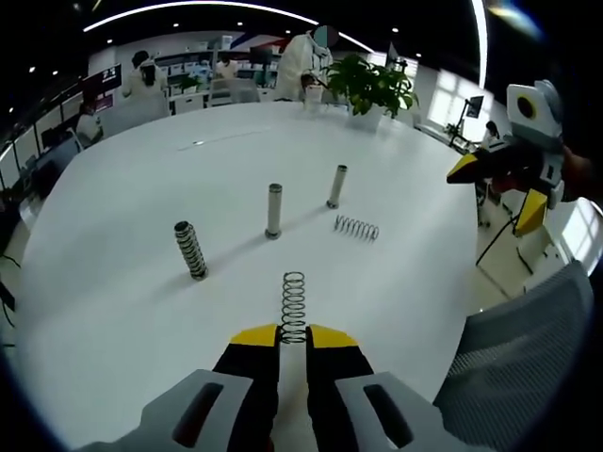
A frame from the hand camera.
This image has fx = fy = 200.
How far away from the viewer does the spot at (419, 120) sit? Roughly 250 cm
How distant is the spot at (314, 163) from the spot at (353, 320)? Roughly 29 cm
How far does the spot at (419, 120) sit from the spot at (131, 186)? Roughly 378 cm
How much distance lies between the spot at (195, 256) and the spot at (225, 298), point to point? Roughly 4 cm
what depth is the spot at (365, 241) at Roughly 22 cm
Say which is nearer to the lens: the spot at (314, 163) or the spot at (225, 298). The spot at (225, 298)
